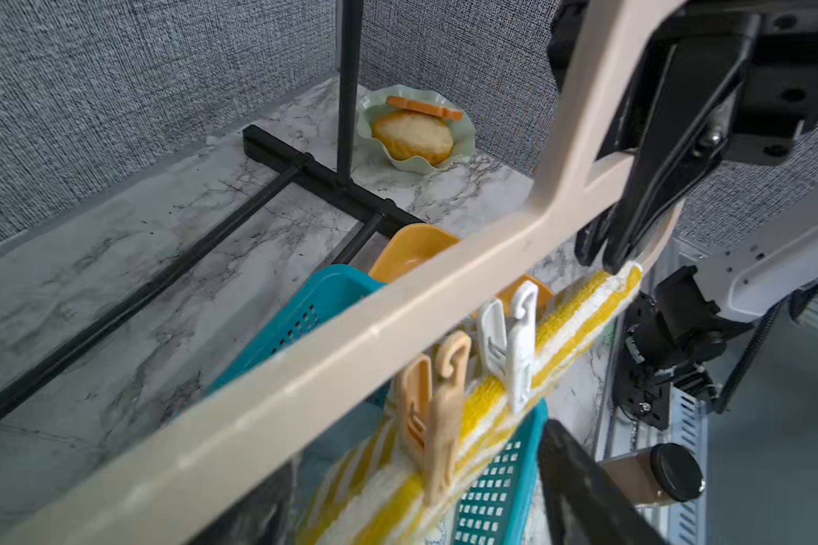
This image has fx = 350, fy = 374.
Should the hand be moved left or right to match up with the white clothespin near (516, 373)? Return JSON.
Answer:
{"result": "right"}
